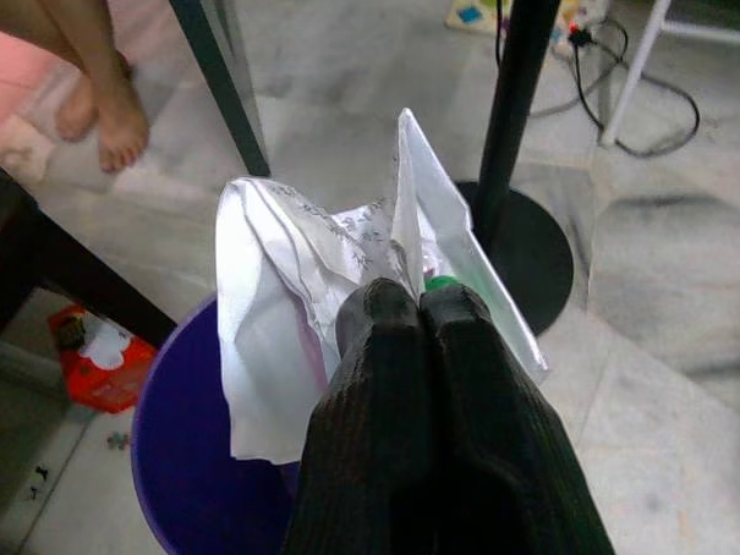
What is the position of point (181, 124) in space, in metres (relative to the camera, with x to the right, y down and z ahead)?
(-0.349, -0.284, 0.919)

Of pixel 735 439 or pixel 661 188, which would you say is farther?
pixel 661 188

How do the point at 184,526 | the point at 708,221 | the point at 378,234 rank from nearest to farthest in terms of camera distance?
the point at 378,234 → the point at 184,526 → the point at 708,221

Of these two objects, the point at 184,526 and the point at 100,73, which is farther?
the point at 100,73

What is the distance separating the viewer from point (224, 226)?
4.71 inches

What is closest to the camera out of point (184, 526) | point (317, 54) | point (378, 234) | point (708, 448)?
point (378, 234)

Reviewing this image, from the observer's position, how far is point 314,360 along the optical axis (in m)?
0.12

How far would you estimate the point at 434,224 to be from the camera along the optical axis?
135mm

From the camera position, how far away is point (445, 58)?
942mm

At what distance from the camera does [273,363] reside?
0.393 ft

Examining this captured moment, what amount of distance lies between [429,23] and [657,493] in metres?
0.89

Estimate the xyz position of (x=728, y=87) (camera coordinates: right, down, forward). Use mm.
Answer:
(623, -331, 862)

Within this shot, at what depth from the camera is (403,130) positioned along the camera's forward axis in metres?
0.13

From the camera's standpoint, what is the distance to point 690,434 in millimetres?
635

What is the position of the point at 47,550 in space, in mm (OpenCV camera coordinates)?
(-422, 357, 650)

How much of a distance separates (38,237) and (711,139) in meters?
0.95

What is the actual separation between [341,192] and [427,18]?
0.44m

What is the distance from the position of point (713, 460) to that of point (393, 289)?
2.336 feet

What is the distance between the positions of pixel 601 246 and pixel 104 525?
807 mm

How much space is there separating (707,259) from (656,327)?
0.14 m

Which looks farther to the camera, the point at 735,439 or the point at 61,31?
the point at 61,31

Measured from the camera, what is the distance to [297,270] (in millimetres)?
119

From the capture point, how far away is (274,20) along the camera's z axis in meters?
1.01
